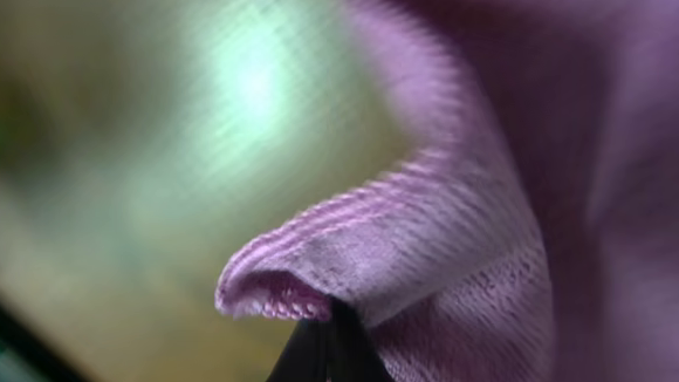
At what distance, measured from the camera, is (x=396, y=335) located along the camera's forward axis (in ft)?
0.36

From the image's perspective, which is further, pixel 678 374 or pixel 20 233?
pixel 20 233

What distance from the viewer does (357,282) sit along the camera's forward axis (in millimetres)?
98

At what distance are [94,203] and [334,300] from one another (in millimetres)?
135

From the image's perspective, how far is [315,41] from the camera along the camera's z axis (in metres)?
0.10

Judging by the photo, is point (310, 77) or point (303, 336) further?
point (310, 77)

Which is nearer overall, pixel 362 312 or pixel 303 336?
pixel 303 336

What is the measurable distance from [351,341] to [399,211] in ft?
0.13

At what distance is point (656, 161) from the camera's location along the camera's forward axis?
92 millimetres

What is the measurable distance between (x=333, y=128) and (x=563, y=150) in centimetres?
6.1

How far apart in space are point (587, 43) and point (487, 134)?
1.08 inches

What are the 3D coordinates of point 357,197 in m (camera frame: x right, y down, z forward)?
(0.005, 0.002, 0.114)

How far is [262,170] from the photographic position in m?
0.13

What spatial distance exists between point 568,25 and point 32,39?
17.0cm

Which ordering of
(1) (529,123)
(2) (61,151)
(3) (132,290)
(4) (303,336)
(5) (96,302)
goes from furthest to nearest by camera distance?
(5) (96,302)
(3) (132,290)
(2) (61,151)
(1) (529,123)
(4) (303,336)

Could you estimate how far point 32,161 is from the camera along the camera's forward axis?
16.9 cm

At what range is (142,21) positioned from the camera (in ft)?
0.38

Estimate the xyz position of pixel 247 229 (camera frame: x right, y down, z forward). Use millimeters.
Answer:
(-36, 15, 147)

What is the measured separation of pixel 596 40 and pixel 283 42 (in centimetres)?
7.5

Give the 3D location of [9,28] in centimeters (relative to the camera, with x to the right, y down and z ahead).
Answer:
(-12.1, -6.0, 13.4)

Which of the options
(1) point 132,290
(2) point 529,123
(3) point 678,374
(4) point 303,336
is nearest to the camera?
(4) point 303,336

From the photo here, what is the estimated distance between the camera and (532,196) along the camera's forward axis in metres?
0.10

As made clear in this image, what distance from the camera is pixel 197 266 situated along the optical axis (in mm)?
169
